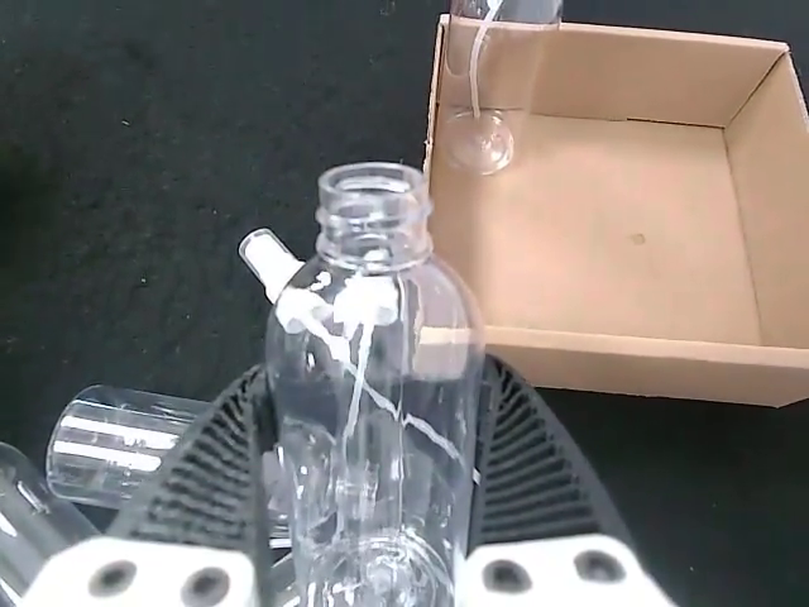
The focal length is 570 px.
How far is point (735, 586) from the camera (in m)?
0.21
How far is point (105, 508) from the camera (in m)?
0.21
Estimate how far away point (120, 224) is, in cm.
26.3
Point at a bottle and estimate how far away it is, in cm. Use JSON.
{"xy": [374, 344], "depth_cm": 10.8}
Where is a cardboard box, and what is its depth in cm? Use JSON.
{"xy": [633, 258], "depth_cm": 25.9}
